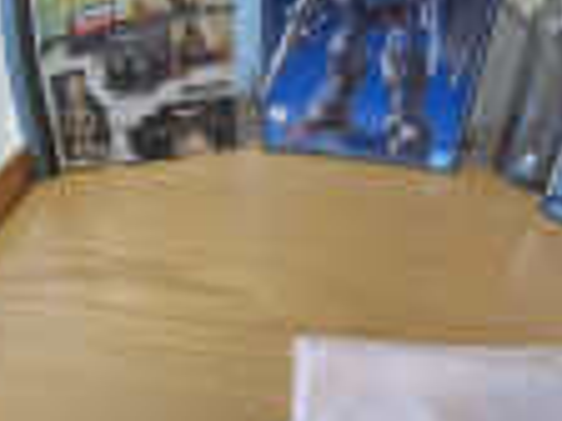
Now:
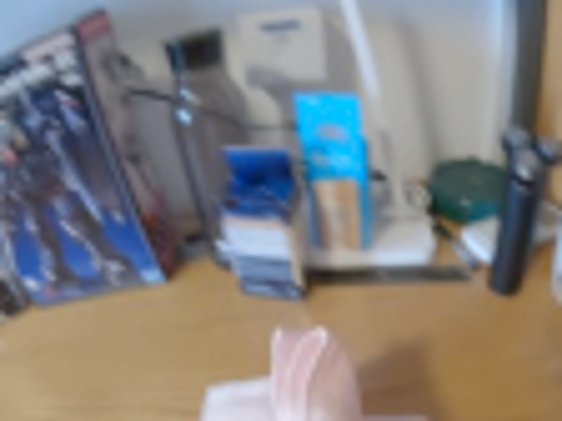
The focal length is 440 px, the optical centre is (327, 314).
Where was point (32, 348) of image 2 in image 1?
[263, 189]
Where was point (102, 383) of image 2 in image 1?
[401, 251]
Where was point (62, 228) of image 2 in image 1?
[378, 62]
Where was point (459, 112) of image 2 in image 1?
out of view
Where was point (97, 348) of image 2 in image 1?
[379, 212]
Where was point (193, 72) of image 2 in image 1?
out of view
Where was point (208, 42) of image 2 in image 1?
out of view
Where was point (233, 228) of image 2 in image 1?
out of view
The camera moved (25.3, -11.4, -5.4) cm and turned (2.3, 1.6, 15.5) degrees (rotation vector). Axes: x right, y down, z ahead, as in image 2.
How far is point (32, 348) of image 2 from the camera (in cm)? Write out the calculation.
In image 1: (263, 189)
Lens distortion: too large to triangulate
Depth by eye ≈ 42.8 cm
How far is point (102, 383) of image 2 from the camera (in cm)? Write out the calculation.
In image 1: (401, 251)
Lens distortion: too large to triangulate
Depth by eye ≈ 38.6 cm
